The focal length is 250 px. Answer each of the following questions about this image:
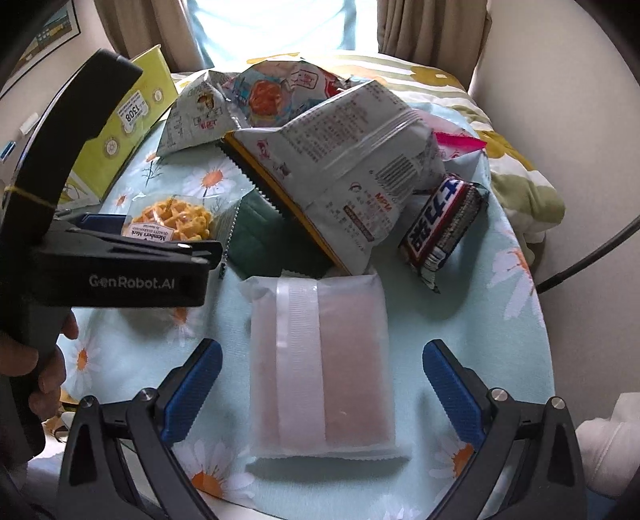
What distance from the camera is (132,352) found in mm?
136

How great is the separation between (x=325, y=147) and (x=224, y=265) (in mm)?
97

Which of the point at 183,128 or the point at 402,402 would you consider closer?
the point at 402,402

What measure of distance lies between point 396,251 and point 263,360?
0.103 meters

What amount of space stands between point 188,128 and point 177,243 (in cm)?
16.9

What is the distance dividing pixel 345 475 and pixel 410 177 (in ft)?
0.516

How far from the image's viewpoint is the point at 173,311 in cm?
14.4

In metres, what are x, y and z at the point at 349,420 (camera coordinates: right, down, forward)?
(0.012, 0.062, 0.090)

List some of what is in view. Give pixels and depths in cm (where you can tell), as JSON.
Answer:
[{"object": "frosted white packet", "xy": [320, 372], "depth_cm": 9.7}, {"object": "black cable", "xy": [599, 253]}, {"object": "chocolate bar", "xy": [444, 224], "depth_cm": 12.4}, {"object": "floral cushion", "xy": [516, 160], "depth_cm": 33.2}]

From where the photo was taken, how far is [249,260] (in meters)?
0.152

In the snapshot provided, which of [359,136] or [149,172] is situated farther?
[149,172]

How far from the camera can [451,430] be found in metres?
0.095

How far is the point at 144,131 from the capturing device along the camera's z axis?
23.3cm

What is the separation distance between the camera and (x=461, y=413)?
6.8cm

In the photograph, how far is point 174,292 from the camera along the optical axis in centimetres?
8.8

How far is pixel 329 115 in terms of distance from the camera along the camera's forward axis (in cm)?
10.4

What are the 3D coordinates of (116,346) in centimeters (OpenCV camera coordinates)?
(-16.0, 5.7, 13.8)

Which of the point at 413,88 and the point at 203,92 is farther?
the point at 413,88
